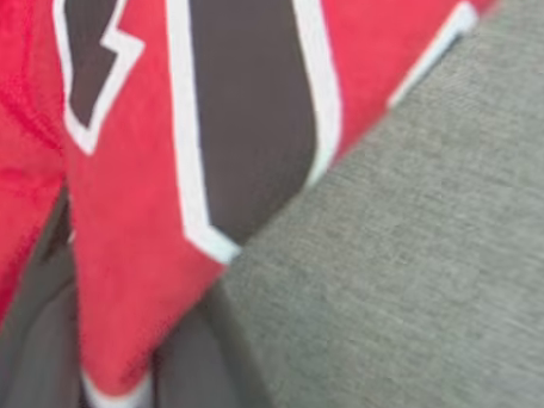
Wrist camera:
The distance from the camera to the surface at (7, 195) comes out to 150 mm.
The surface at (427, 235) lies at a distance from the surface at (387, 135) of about 25 mm.
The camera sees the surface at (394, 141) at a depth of 158 mm.
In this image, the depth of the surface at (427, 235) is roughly 155 mm.
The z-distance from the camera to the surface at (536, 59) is 158 mm.
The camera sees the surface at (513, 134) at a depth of 157 mm.
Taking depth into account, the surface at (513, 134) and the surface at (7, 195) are 126 mm apart.
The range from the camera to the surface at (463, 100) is 158 mm.
